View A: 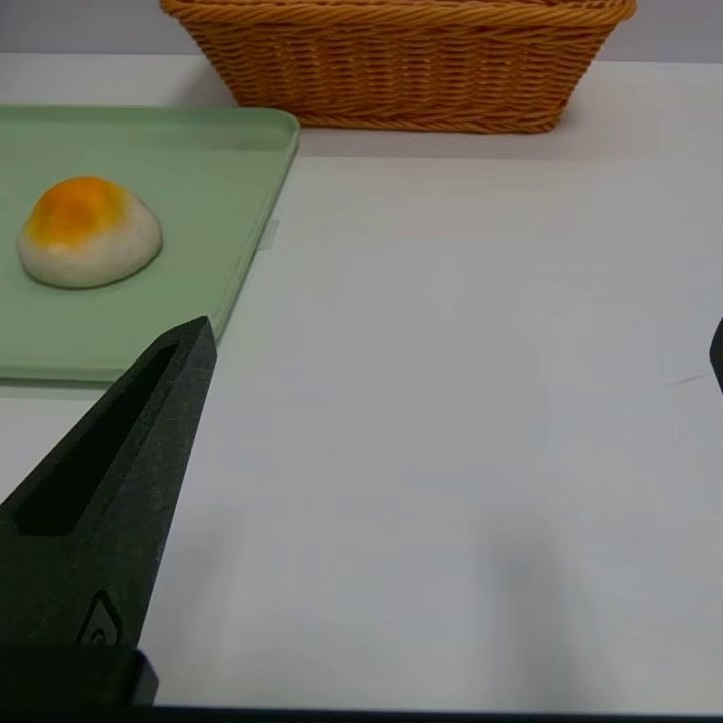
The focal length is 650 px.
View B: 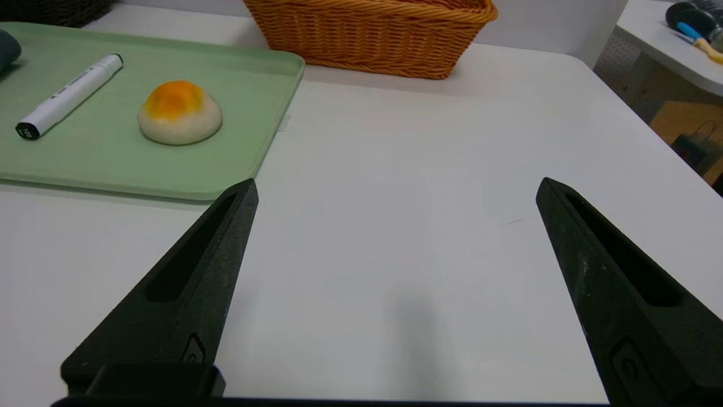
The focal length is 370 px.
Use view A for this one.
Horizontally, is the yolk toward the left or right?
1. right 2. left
2. left
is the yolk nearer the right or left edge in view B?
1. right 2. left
2. left
